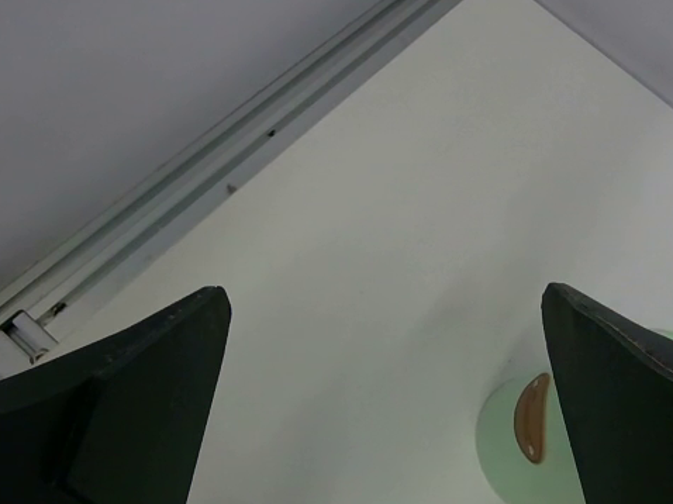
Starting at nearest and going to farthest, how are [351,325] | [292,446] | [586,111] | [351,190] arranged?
[292,446], [351,325], [351,190], [586,111]

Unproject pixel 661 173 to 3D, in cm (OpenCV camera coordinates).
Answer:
(35.4, -8.5, 56.9)

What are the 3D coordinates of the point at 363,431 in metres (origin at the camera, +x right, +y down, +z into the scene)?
(0.021, 0.133, 0.414)

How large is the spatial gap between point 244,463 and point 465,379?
0.592 ft

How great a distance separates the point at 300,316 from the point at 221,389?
0.261ft

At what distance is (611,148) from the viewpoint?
1.870ft

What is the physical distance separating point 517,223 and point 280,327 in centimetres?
24.3

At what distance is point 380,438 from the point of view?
41.3 cm

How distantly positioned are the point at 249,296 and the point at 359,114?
20.9cm

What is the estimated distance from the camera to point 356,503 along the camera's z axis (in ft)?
1.293

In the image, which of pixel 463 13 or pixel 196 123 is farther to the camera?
pixel 463 13

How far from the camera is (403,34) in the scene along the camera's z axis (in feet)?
1.953

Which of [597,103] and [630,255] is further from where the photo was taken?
[597,103]

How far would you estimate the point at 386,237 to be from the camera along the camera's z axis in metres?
0.480

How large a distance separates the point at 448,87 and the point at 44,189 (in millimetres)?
382

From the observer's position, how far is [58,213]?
435 mm

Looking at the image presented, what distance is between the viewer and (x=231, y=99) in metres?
0.521

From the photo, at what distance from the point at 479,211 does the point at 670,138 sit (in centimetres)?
27.9

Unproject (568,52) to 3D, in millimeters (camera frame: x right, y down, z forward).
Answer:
(273, -235, 619)

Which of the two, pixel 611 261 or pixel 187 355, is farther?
pixel 611 261

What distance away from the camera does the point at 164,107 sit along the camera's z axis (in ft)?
1.468

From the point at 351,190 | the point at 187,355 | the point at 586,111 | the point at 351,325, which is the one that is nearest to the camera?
the point at 187,355

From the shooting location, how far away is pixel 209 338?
0.139 meters
